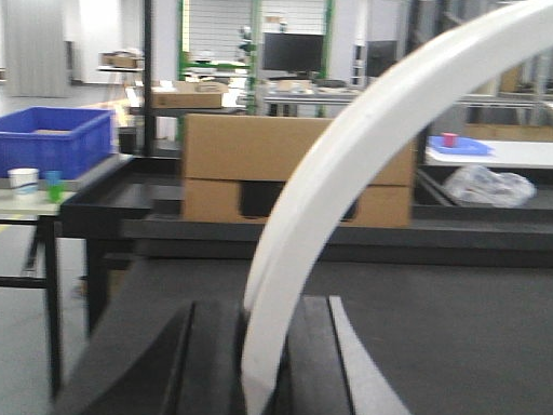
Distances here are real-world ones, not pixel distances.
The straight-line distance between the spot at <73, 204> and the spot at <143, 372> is 145.8 centimeters.
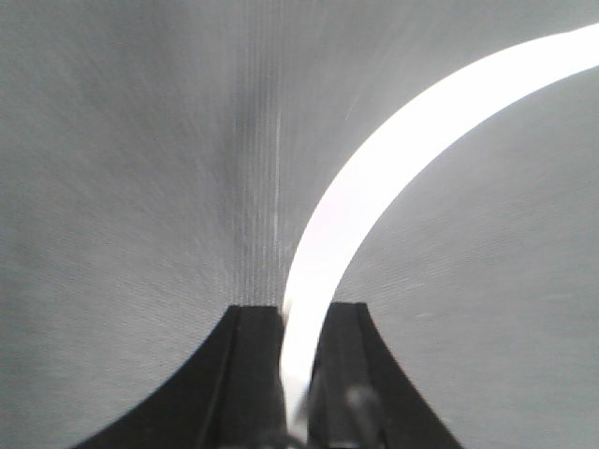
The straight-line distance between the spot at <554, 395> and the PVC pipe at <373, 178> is 20.5 centimeters.
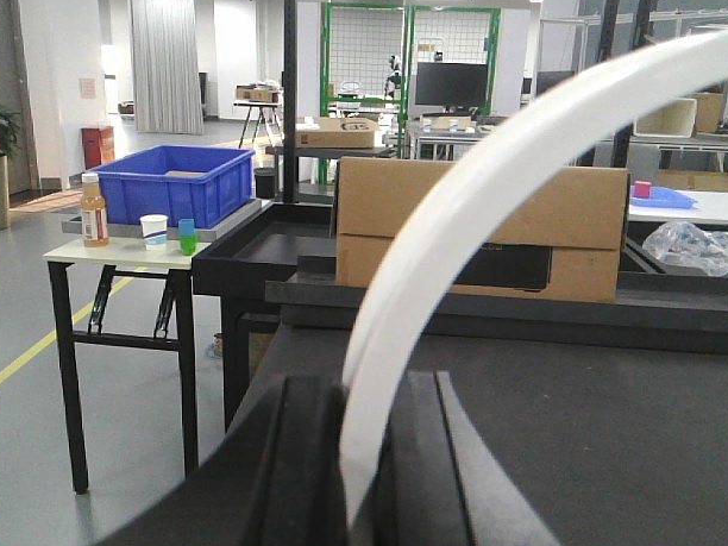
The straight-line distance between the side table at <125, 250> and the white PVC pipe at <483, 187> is 154.6 centimeters.
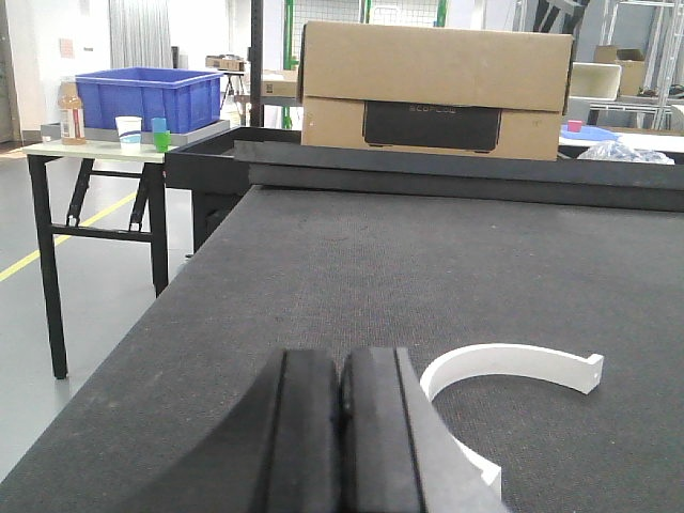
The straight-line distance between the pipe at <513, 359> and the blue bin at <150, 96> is 135.8 centimeters.
